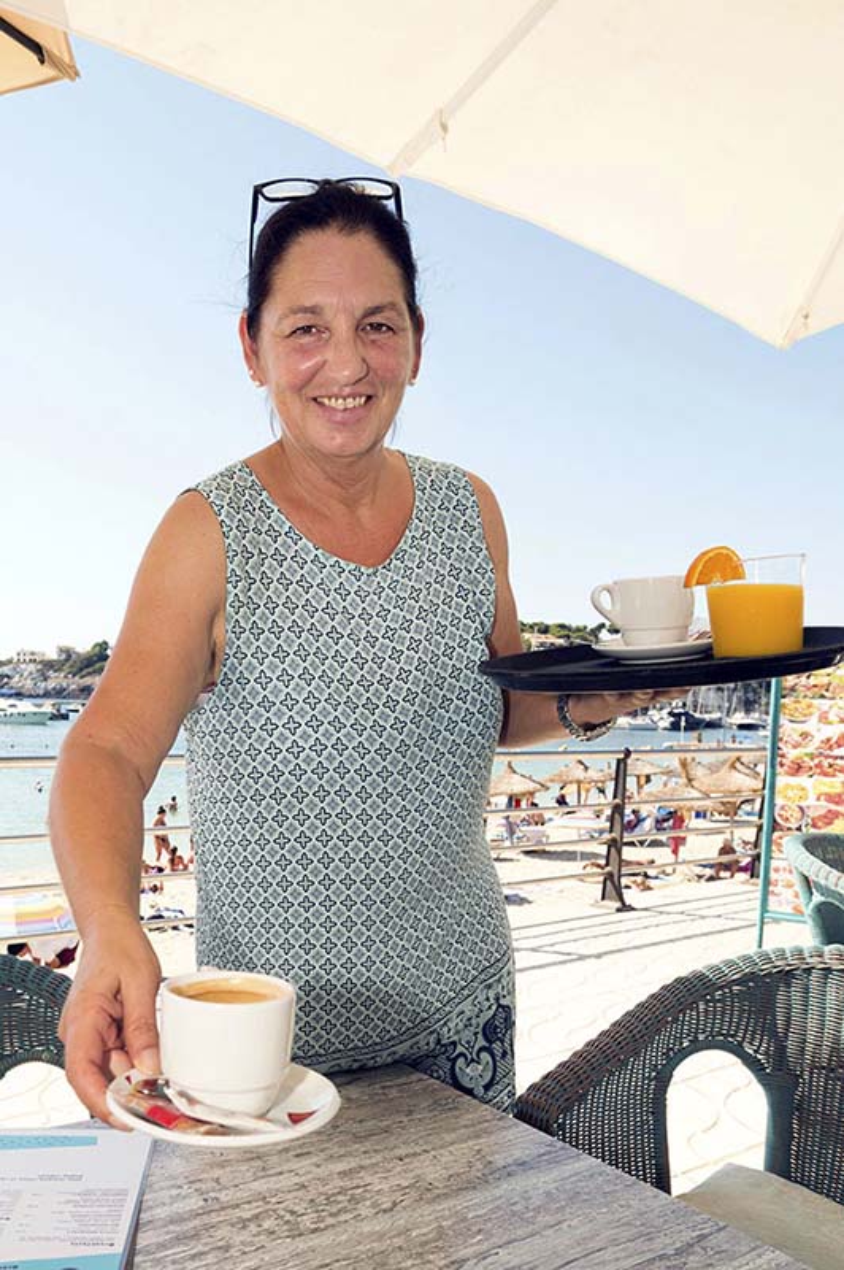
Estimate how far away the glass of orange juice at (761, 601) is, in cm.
152.1
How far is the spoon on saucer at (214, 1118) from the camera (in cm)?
81.1
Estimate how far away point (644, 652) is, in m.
1.541
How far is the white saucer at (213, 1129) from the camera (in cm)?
83.3
